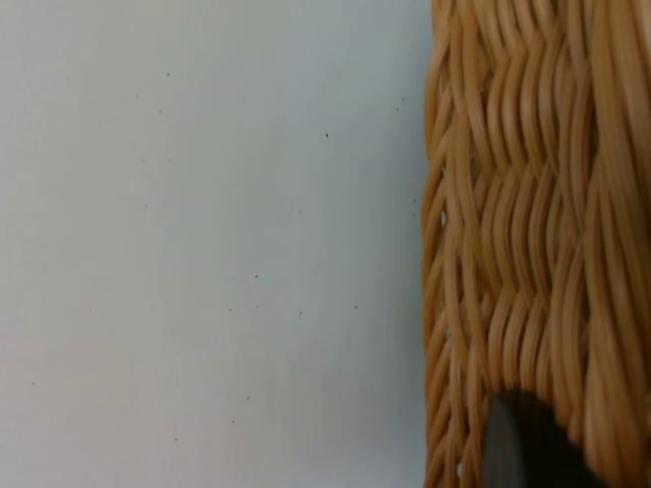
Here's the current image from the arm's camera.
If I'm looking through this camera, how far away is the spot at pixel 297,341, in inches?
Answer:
10.1
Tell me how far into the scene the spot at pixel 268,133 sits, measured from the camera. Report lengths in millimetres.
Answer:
242
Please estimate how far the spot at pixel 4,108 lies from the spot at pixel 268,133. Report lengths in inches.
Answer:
3.6
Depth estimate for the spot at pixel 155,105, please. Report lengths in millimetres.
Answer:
214
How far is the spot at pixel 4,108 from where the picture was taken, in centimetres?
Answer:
18.6
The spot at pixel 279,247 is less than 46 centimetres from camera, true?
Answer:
yes
